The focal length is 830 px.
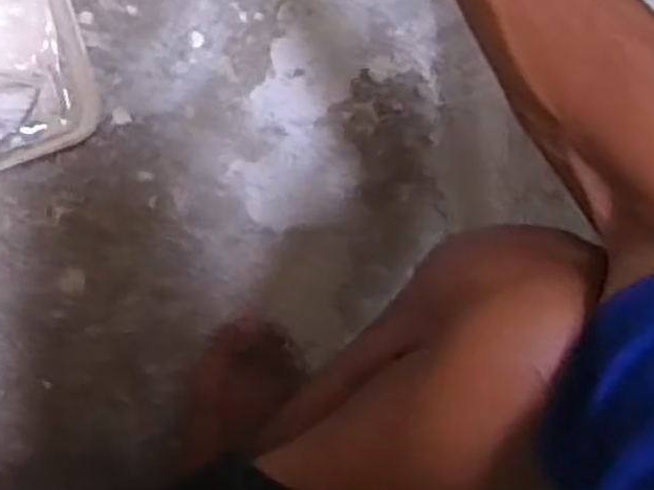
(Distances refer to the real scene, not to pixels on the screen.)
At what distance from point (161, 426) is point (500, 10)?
0.443m

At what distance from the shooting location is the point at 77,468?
0.656m

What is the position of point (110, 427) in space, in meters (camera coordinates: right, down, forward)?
(-0.177, 0.150, 0.666)

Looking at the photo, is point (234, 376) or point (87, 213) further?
point (234, 376)

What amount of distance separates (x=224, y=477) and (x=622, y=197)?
0.251m

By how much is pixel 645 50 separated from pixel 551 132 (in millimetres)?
49

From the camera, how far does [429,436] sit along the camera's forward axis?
0.394 m

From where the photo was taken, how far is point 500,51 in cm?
39.2

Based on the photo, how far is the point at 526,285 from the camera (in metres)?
0.365

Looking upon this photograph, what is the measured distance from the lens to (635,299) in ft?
1.074

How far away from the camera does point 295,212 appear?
713 mm

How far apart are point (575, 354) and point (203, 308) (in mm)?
406

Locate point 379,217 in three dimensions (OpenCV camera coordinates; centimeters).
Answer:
(4.0, -2.4, 71.7)

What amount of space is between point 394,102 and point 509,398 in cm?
40.0

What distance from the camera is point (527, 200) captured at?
0.613 meters

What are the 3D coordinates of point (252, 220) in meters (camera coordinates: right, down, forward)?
(-0.065, -0.021, 0.704)

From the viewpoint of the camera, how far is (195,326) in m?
0.693

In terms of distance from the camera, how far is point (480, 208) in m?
0.687
